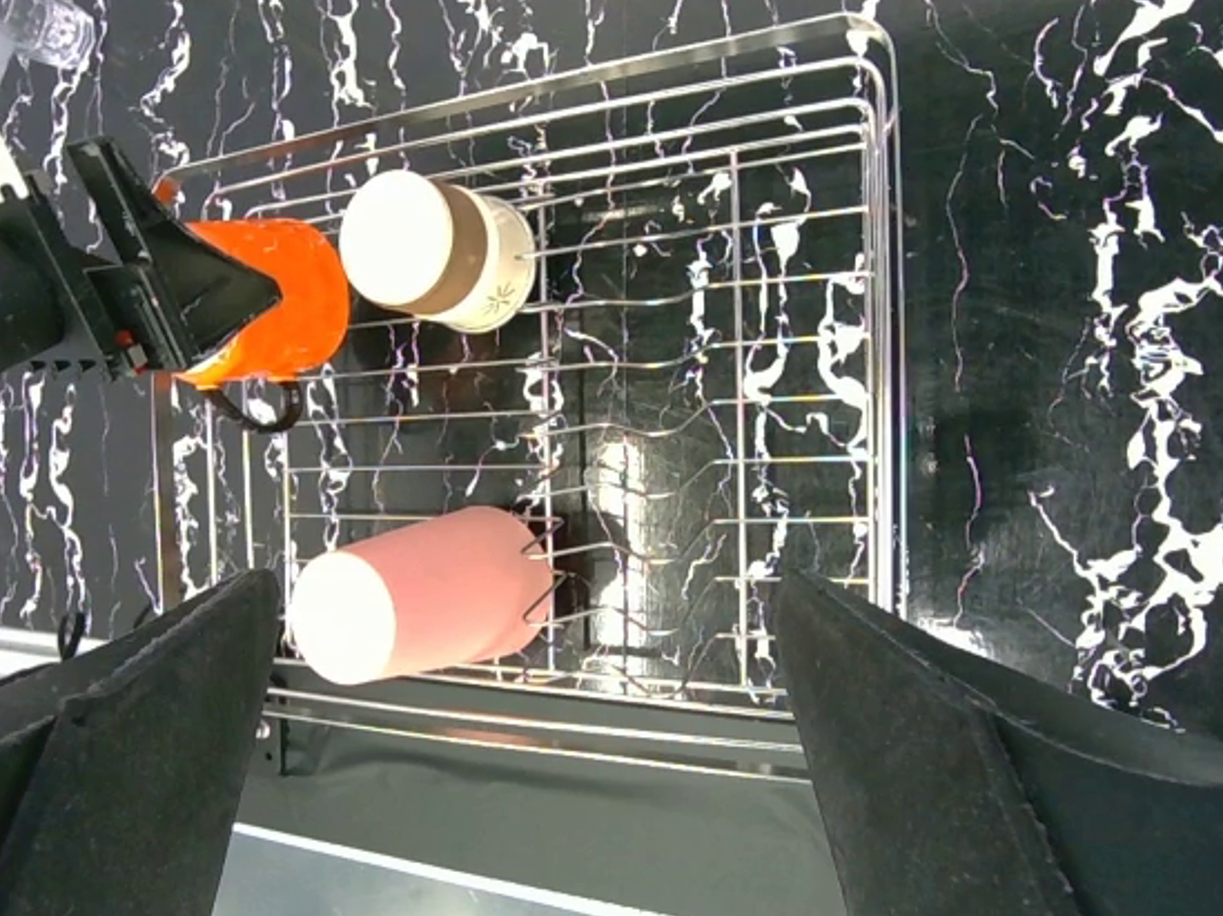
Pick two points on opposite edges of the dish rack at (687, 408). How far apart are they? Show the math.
Physical size ≈ 40.3 cm
Edge pixels: (519, 84), (657, 761)
Size in pixels = sqrt((657 - 519)^2 + (761 - 84)^2) = 691 px
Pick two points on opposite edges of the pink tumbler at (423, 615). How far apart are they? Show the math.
Physical size ≈ 7.0 cm
Edge pixels: (406, 527), (434, 667)
Size in pixels = sqrt((434 - 406)^2 + (667 - 527)^2) = 143 px
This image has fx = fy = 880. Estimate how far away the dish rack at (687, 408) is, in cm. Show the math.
Depth = focal length * physical size / size in pixels = 880 * 40.3 / 691 = 51.3 cm
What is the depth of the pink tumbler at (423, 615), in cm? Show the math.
Depth = focal length * physical size / size in pixels = 880 * 7.0 / 143 = 43.1 cm
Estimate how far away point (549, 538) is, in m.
0.499
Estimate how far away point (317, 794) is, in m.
0.599
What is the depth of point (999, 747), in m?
0.080
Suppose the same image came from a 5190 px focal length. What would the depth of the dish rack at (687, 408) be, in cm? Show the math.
Depth = focal length * physical size / size in pixels = 5190 * 40.3 / 691 = 302.7 cm
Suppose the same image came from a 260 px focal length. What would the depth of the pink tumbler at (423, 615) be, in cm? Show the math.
Depth = focal length * physical size / size in pixels = 260 * 7.0 / 143 = 12.7 cm
